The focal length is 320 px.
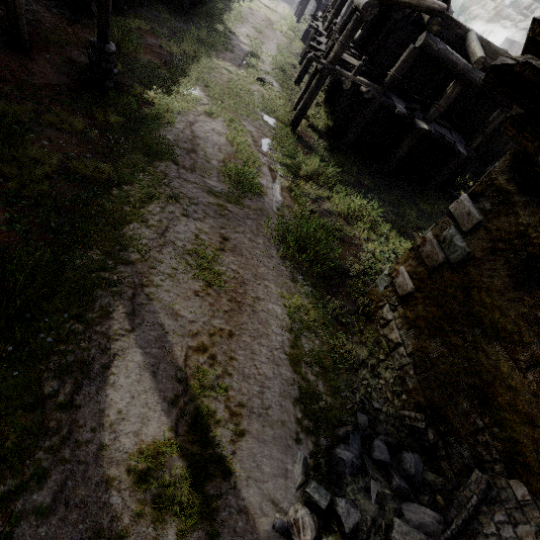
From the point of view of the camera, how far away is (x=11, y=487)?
2.94 metres

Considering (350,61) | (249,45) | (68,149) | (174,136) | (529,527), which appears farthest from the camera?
(249,45)

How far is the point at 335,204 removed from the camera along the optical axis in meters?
10.6

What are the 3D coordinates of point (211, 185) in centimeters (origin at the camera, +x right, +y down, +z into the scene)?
(-152, -217, 820)

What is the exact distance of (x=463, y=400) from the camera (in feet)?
16.1

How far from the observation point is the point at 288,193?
968 cm

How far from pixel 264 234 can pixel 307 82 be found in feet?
36.3

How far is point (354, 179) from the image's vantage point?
13629mm

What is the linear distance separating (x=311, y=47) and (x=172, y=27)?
749 centimetres

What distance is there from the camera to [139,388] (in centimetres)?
401

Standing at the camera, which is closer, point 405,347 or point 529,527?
point 529,527

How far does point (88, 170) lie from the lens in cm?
689

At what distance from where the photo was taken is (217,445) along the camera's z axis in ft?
12.8

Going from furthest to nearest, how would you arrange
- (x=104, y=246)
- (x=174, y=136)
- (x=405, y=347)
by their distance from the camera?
(x=174, y=136) → (x=405, y=347) → (x=104, y=246)

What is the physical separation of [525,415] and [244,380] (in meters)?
3.75

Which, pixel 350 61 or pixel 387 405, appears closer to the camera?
pixel 387 405

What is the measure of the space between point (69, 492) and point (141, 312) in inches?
91.8

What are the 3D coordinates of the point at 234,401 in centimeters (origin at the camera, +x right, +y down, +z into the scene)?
(-49, 184, 439)

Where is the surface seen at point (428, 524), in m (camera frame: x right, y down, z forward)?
(2.00, 3.21, 3.95)

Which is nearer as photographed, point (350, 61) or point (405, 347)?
point (405, 347)

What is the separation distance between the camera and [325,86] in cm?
2065

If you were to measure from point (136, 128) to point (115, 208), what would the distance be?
3913mm

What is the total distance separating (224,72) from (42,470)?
1628 cm
